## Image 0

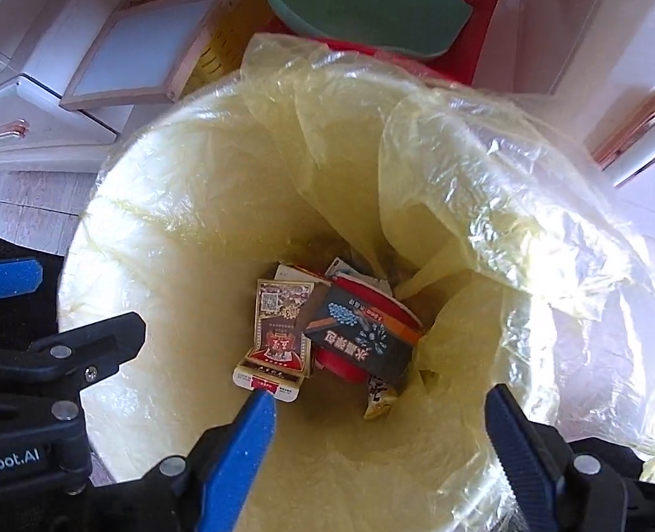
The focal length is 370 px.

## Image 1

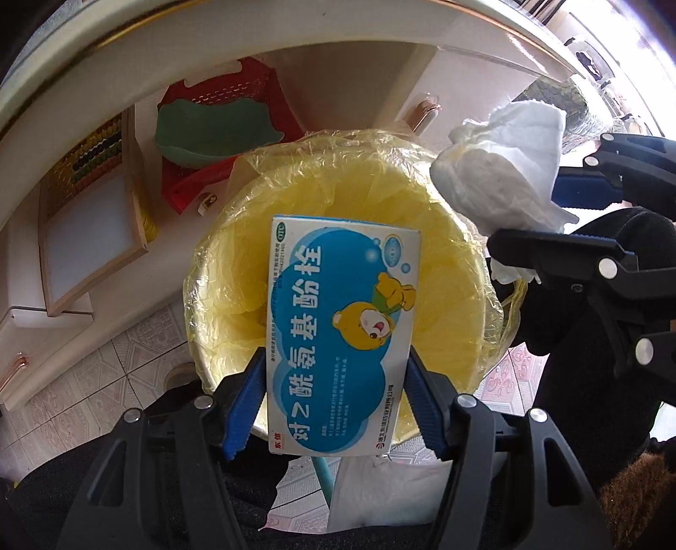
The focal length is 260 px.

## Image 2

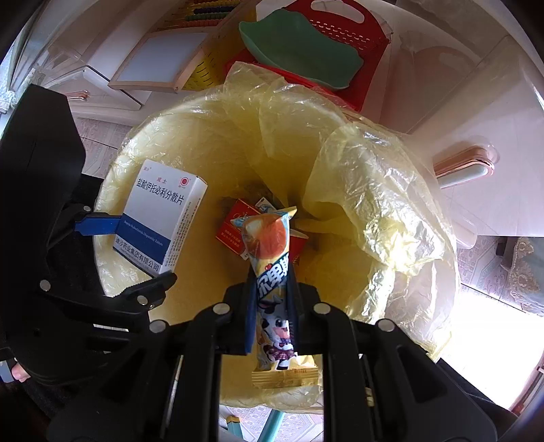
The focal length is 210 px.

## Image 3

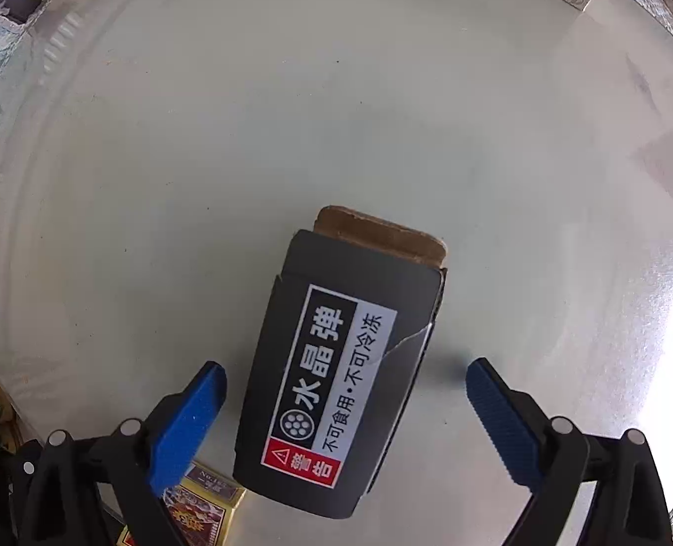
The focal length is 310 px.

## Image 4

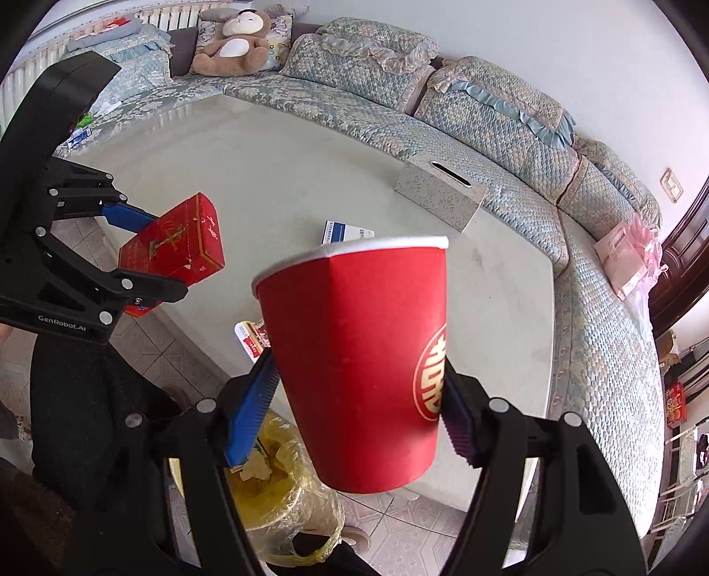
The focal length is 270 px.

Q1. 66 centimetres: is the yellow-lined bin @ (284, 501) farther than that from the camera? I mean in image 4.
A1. nope

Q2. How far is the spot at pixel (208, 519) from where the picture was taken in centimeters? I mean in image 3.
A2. 10.1 centimetres

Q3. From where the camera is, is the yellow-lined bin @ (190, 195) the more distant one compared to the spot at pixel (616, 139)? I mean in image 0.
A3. yep

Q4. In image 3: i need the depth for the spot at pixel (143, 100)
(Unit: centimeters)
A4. 13.8 centimetres

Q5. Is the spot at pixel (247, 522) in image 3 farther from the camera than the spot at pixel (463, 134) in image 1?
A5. yep

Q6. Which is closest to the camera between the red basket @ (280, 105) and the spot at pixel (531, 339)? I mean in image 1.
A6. the spot at pixel (531, 339)

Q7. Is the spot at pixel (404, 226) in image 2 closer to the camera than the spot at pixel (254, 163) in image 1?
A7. yep

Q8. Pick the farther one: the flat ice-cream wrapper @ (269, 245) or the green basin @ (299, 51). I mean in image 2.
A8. the green basin

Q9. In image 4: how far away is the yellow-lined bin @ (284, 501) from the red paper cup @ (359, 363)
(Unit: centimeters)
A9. 43.4 centimetres

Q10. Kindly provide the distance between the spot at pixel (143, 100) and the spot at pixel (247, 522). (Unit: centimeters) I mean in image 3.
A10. 25.3 centimetres

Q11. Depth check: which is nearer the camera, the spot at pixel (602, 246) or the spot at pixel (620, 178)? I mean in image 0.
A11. the spot at pixel (602, 246)

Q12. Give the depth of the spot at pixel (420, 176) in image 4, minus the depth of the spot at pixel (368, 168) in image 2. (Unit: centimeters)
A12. 45.0 centimetres

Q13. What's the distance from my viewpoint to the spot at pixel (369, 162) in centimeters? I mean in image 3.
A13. 12.2 centimetres

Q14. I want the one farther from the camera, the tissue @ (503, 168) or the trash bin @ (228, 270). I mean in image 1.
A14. the trash bin

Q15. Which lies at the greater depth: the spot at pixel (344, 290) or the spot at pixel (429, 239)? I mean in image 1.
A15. the spot at pixel (429, 239)

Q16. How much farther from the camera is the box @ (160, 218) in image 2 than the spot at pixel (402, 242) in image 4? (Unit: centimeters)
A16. 6.1 centimetres

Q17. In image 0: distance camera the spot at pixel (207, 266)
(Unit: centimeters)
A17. 27.4 centimetres

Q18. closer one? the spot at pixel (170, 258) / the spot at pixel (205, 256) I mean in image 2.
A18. the spot at pixel (170, 258)

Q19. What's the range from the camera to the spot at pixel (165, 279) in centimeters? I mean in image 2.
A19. 12.9 centimetres

